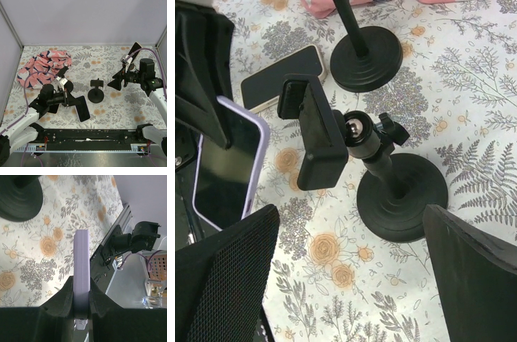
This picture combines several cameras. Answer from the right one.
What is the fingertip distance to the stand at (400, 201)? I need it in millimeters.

225 millimeters

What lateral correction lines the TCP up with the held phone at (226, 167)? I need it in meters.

0.131 meters to the left

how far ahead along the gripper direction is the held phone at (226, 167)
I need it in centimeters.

13.0 centimeters

